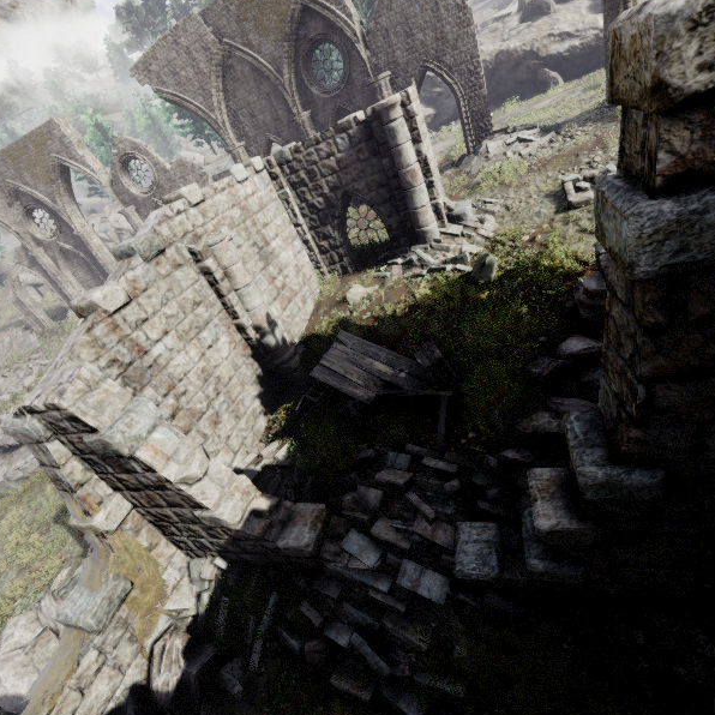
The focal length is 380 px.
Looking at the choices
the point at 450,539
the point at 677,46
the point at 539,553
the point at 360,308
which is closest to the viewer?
the point at 677,46

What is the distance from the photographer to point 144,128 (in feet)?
191

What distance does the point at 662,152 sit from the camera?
1.97 m

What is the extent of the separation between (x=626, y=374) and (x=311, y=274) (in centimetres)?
1202

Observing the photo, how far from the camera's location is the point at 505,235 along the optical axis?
1119 centimetres

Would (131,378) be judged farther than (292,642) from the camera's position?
Yes

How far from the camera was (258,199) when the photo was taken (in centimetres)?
1182

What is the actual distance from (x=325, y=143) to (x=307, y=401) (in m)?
7.89

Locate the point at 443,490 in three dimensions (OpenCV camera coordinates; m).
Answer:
(1.47, 2.27, 6.65)

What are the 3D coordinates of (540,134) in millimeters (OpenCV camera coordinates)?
(7103, -8648, 14655)

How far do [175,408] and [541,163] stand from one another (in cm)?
1402

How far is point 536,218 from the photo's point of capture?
37.4ft

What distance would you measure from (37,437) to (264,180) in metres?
9.61

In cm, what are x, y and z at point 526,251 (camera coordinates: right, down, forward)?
(466, -294, 1052)

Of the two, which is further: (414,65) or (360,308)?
(414,65)

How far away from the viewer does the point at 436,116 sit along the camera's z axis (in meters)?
28.1

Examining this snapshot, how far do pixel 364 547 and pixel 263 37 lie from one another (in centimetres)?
1972

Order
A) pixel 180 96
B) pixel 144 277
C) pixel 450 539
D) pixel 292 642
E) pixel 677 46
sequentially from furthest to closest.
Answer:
1. pixel 180 96
2. pixel 144 277
3. pixel 292 642
4. pixel 450 539
5. pixel 677 46

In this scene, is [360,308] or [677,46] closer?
[677,46]

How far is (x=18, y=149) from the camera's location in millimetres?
20757

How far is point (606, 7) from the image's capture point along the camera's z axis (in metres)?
12.4

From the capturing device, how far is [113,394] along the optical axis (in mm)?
5947

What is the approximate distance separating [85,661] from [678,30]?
9.43 metres
